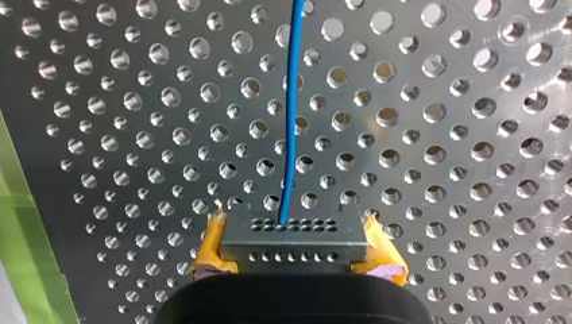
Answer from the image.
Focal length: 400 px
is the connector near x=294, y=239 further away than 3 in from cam yes
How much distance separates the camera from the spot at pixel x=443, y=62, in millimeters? 170 mm
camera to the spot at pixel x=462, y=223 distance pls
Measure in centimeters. 19.9 cm
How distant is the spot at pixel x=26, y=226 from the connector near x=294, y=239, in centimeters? 20.8 cm
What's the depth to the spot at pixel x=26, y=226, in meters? 0.245 m
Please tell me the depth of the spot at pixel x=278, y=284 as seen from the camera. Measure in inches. 3.2 in
